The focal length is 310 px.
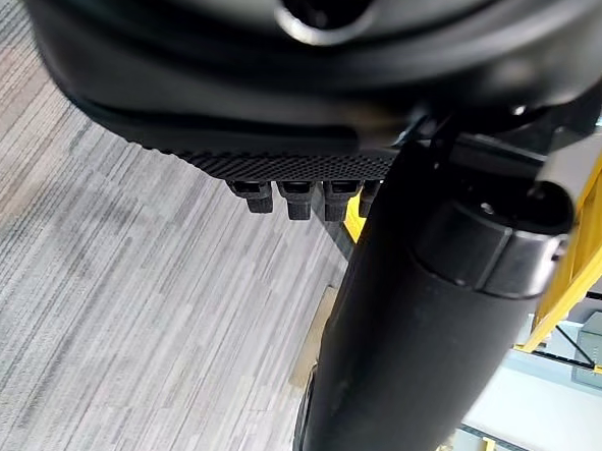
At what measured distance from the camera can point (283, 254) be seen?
1.281 m

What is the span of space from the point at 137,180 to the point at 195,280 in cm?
32.5

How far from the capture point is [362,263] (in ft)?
0.243

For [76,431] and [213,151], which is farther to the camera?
[76,431]

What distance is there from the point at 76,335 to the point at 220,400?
0.615m

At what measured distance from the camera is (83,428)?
717mm

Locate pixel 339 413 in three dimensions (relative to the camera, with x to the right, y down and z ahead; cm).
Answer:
(1.1, 5.3, 8.3)

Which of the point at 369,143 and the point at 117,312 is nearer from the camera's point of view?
the point at 369,143

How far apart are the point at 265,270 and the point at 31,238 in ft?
2.343

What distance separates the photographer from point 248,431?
1290mm

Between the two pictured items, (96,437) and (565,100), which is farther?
(96,437)

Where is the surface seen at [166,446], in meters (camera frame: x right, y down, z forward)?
(-0.407, 0.673, 0.936)

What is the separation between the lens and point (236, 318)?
43.33 inches

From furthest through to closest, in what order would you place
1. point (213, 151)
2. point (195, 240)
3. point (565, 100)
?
point (195, 240), point (213, 151), point (565, 100)

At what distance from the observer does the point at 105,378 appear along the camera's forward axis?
74.4 cm

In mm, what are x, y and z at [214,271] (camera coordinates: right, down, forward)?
(-266, 145, 973)

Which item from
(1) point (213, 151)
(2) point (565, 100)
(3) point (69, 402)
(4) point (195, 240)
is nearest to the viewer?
(2) point (565, 100)

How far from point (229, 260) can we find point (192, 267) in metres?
0.144

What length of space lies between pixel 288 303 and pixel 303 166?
1.348 metres

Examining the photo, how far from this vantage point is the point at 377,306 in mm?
70

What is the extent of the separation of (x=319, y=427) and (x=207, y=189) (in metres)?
0.861

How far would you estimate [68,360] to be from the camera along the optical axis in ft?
2.199

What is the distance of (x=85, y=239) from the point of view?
659 millimetres
